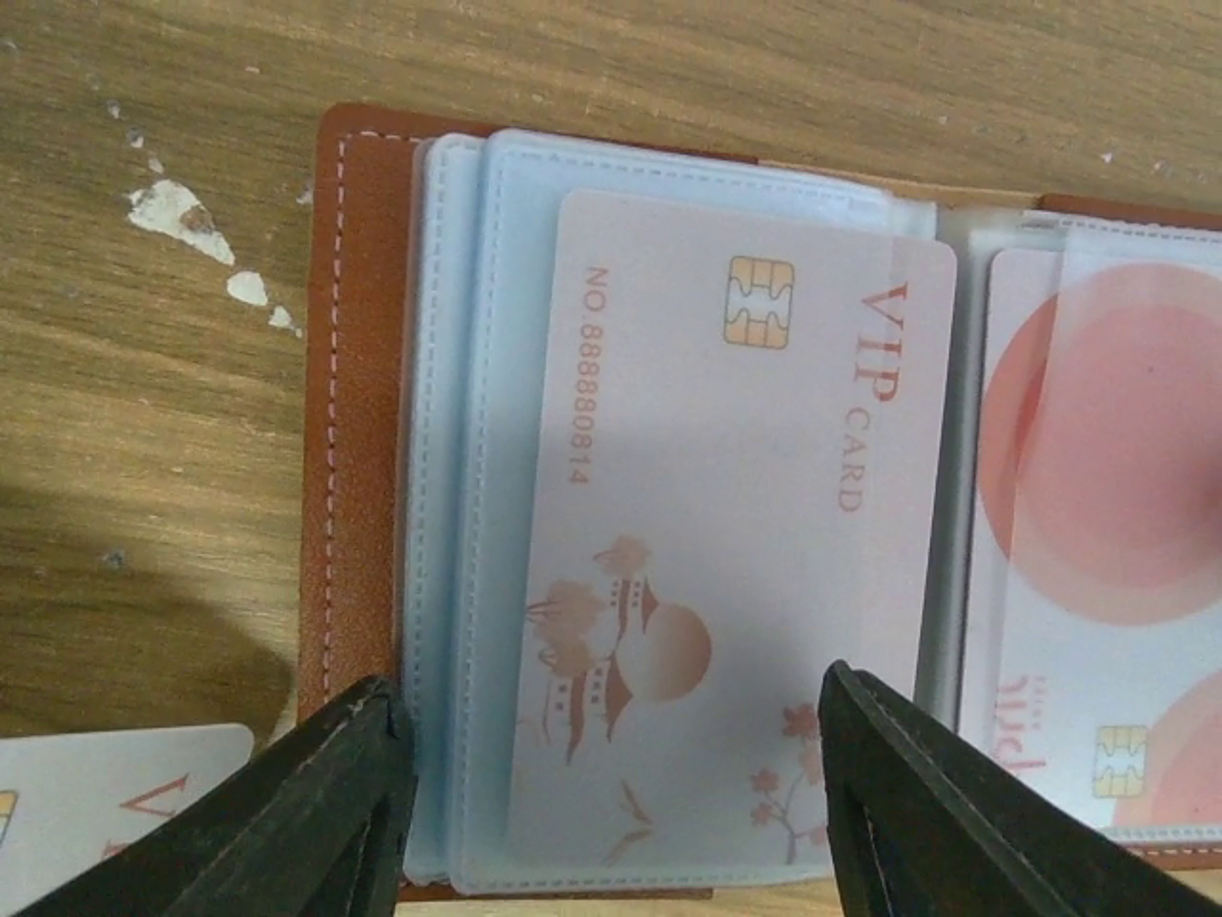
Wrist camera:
How long is the whitish VIP card at 745,386 from one end to the other (cm)? A rough figure will do.
Answer: 8 cm
How far is the whitish VIP card at 745,386 from me, looking through this camera (cm)? A rough figure will do.
Answer: 9 cm
How far off is the brown card holder at 363,300 from whoever took this picture (cm)? A rough figure will do.
Answer: 9 cm
